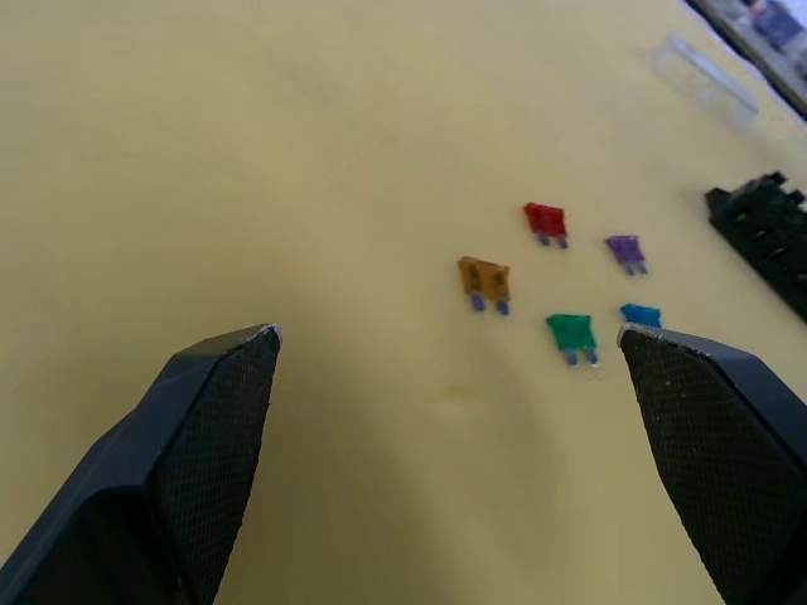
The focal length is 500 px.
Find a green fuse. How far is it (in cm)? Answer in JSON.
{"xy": [570, 328], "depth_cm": 17.3}
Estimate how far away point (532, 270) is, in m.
0.183
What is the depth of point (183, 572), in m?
0.062
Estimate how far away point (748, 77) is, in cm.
55.5
